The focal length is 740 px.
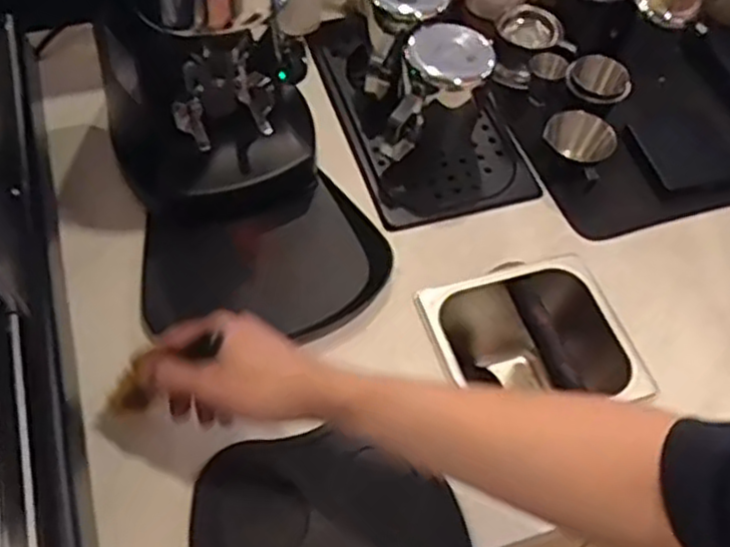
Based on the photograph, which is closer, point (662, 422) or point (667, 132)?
point (662, 422)

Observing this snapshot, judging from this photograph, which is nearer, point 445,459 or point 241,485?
point 445,459

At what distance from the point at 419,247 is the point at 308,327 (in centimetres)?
13.6

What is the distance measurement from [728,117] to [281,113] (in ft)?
1.641

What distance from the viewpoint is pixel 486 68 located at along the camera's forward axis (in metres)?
0.724

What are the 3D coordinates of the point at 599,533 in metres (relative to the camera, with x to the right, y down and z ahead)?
(0.131, 0.145, 0.416)

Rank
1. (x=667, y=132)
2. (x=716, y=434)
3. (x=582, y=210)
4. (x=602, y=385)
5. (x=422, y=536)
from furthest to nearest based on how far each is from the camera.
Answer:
(x=667, y=132) > (x=582, y=210) > (x=602, y=385) > (x=422, y=536) > (x=716, y=434)

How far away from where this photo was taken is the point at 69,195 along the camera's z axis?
74.8 centimetres

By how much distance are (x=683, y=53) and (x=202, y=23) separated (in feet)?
1.923

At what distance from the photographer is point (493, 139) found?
2.640 feet

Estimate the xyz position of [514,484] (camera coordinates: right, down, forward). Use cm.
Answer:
(8.7, 12.2, 43.0)

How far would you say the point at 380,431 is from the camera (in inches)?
18.11

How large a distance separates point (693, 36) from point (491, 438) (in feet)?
2.094

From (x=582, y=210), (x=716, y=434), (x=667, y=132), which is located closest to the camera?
(x=716, y=434)

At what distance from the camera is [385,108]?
0.803 meters

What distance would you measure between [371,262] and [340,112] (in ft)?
0.685

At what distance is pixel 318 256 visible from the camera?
695 millimetres

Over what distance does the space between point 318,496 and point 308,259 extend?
0.222m

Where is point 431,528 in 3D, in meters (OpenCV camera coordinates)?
(0.050, 0.194, 0.561)

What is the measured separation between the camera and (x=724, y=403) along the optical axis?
2.195 feet

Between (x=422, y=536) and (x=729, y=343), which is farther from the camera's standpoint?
(x=729, y=343)

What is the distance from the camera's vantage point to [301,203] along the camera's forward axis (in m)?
0.718

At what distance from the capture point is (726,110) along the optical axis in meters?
0.840
